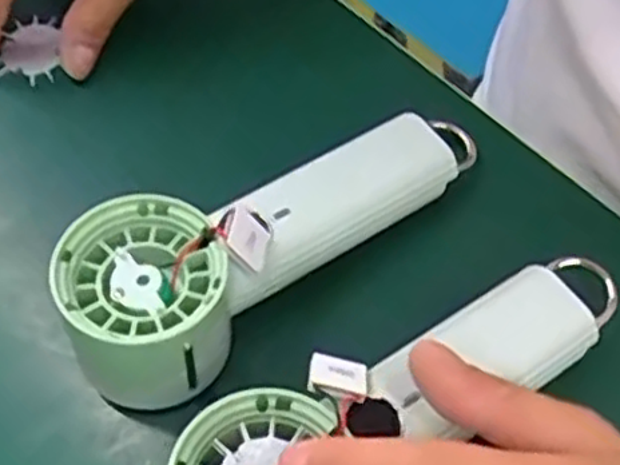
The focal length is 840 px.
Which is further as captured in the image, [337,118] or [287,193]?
[337,118]

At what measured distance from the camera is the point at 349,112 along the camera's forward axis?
1.404ft

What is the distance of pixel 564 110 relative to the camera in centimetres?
39.1

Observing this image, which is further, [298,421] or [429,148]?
[429,148]

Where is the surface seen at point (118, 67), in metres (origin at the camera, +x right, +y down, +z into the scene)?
(-0.098, -0.085, 0.430)

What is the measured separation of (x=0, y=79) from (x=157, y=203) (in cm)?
16.4

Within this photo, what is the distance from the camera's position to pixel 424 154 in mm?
367

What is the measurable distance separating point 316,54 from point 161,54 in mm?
80

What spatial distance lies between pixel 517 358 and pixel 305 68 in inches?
7.60

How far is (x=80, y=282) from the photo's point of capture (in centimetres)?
31.2

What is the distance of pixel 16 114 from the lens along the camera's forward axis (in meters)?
0.431

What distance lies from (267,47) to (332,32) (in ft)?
0.111

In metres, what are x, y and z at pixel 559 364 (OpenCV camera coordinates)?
(0.096, 0.051, 0.322)

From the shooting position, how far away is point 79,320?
0.965ft

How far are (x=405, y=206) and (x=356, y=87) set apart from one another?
3.69 inches

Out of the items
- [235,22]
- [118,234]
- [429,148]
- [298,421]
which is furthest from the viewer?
[235,22]

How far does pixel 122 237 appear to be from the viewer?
0.323 m

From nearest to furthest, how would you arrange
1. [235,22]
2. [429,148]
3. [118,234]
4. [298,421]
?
[298,421] < [118,234] < [429,148] < [235,22]

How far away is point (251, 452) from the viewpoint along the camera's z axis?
0.273 metres

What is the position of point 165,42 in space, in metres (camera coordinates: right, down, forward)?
(-0.075, -0.098, 0.431)

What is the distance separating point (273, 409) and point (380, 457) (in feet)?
0.217

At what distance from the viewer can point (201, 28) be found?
0.429 m

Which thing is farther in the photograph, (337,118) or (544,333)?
(337,118)
